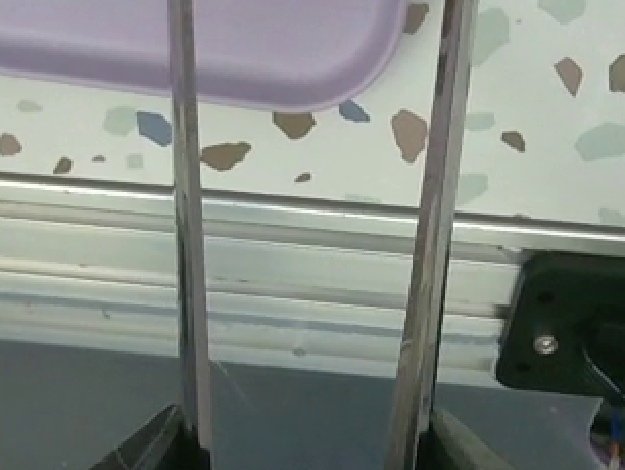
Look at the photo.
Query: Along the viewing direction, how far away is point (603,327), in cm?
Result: 31.8 cm.
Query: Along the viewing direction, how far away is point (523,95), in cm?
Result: 27.0 cm.
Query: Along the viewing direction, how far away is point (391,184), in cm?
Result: 29.8 cm.
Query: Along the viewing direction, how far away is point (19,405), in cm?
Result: 39.4 cm.
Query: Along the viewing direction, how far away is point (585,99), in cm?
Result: 26.8 cm.
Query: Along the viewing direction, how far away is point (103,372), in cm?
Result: 37.4 cm.
